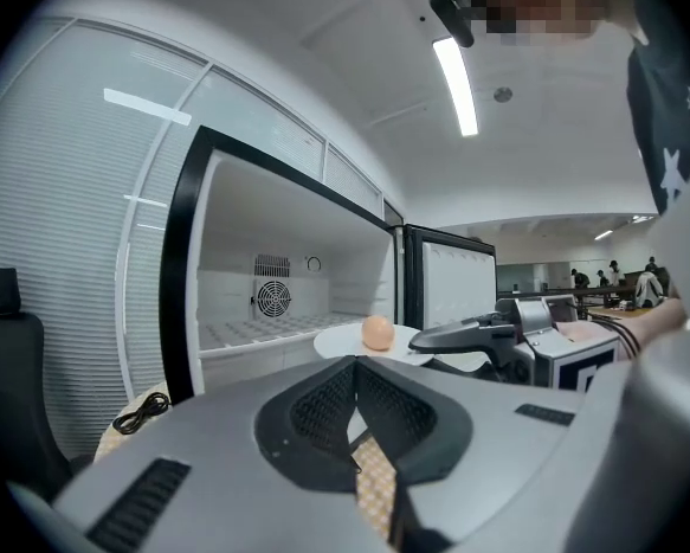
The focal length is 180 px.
[request] camera to the spot at (225, 268) distance pls
Use feet. Digits only.
[reply] 1
[request] How much more depth does the spot at (389, 105) have than the spot at (244, 121), in feet? Digits only.
[reply] 2
[request] What's the depth to the spot at (438, 175), in feet? Digits only.
[reply] 8
[request] Give the depth of the spot at (337, 182) relative to the camera. Use feet. Digits only.
[reply] 5
[request] Is the spot at (378, 111) nearer than 2 feet to the camera or not? Reply YES or NO.
[reply] NO.
[request] At what distance from the camera does the spot at (365, 123) appear, in feet? Digits only.
[reply] 6
[request] How far does the spot at (225, 268) sit from the spot at (365, 123), in feet? Digits only.
[reply] 8
